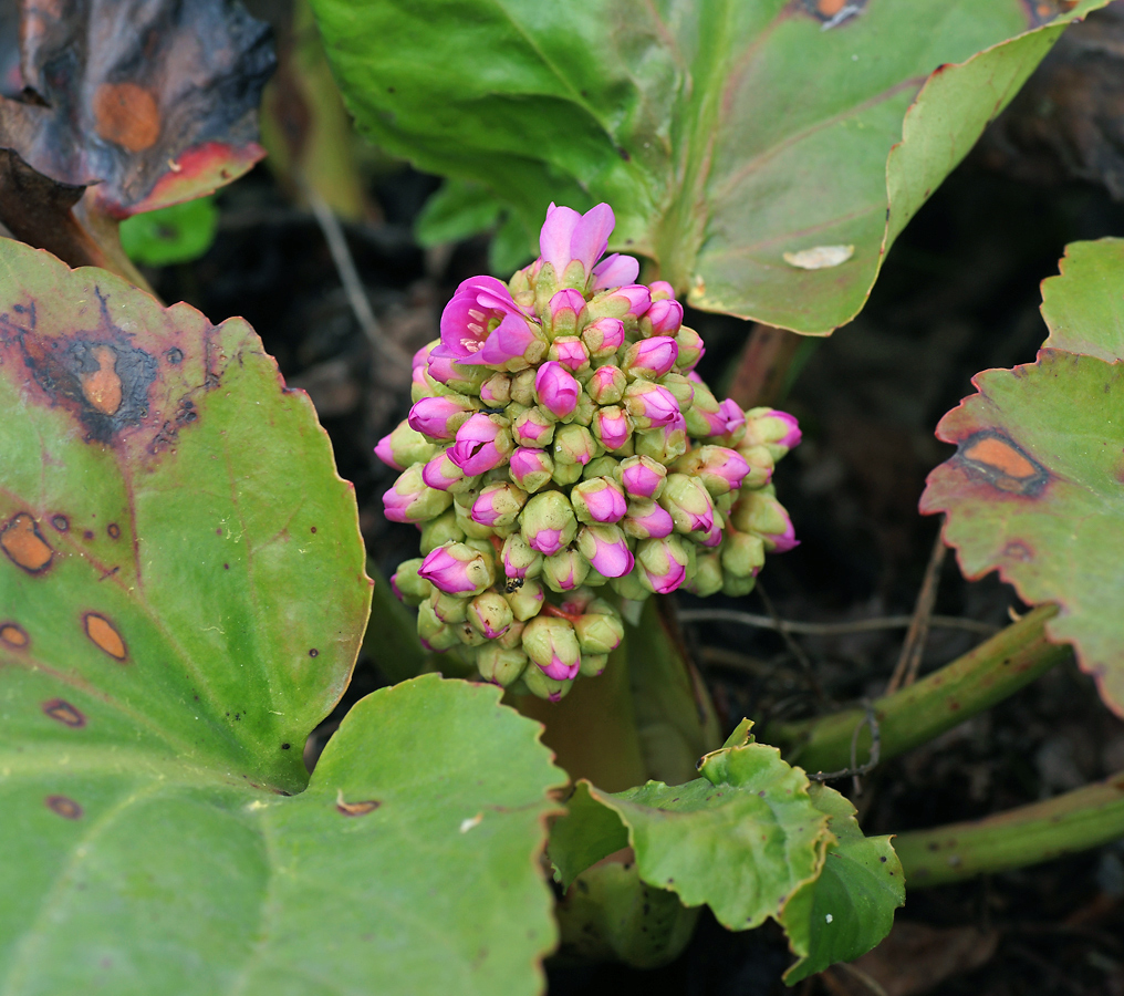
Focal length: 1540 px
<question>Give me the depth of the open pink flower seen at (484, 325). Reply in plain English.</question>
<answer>The open pink flower seen at (484, 325) sits about 23.3 cm away.</answer>
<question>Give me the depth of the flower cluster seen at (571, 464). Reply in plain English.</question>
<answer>The flower cluster seen at (571, 464) sits about 23.0 cm away.</answer>
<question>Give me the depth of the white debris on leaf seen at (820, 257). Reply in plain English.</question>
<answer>The white debris on leaf seen at (820, 257) sits about 29.0 cm away.</answer>
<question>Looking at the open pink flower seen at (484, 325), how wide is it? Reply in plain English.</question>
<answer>Probably around 1.4 cm.</answer>
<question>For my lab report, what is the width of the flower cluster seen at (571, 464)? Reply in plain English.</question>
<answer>That'd be about 6.1 cm.</answer>
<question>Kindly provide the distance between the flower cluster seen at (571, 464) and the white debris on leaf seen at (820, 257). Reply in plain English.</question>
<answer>Around 8.6 cm, point to point.</answer>
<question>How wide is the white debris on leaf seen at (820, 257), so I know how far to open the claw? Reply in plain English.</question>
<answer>Looks like 0.4 cm.</answer>
